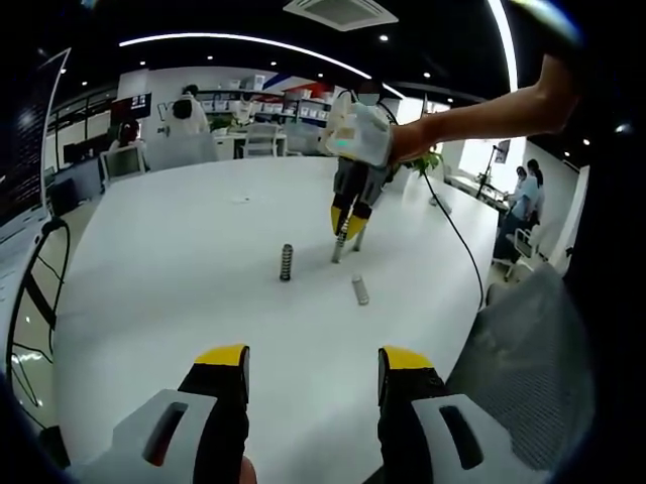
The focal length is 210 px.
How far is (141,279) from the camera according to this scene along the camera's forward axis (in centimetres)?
25.3

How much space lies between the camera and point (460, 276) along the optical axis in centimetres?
39.6

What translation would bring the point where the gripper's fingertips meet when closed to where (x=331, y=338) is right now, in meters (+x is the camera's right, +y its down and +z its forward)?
(0.013, 0.047, 0.127)

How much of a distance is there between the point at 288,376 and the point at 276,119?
566.1 centimetres

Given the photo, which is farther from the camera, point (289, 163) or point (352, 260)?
point (289, 163)

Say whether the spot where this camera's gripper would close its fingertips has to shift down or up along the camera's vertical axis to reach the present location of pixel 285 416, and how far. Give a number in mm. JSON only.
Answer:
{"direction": "down", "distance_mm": 97}

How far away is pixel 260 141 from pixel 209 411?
3.278 m

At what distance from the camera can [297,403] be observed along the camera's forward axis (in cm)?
16.8

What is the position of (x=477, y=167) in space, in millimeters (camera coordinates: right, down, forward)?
(3883, -2015, 3796)

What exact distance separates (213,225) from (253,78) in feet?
19.389

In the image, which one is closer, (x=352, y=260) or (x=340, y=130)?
(x=340, y=130)

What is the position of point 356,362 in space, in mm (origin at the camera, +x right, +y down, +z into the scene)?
(45, 127, 217)

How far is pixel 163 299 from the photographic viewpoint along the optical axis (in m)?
0.235

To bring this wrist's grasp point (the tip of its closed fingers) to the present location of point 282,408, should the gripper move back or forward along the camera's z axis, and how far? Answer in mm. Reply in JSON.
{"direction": "forward", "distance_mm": 46}

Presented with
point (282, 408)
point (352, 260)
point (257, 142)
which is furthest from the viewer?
point (257, 142)

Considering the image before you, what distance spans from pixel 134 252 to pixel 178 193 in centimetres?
33.1

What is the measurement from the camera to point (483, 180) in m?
2.096

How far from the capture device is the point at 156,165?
818 millimetres

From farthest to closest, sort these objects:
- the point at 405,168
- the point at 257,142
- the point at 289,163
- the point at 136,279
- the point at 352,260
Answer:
the point at 257,142, the point at 289,163, the point at 405,168, the point at 352,260, the point at 136,279

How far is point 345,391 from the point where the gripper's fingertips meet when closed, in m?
0.115

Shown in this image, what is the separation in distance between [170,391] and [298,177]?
2.753 feet

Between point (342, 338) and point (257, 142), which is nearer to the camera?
point (342, 338)

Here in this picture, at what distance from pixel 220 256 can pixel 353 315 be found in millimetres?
236

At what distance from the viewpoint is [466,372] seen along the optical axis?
8.71 inches

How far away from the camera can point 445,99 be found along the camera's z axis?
3799 millimetres

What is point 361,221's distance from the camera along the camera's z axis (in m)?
0.316

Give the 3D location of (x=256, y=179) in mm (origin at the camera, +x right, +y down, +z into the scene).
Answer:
(-222, -260, 731)
